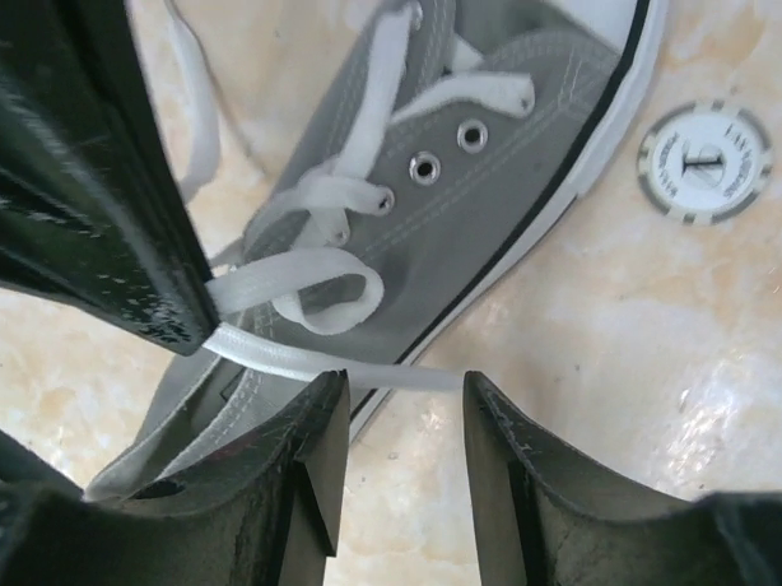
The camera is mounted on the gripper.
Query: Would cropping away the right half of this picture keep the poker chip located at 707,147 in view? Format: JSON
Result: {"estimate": "no"}
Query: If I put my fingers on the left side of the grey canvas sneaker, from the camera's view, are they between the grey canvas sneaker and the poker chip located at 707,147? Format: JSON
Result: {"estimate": "no"}
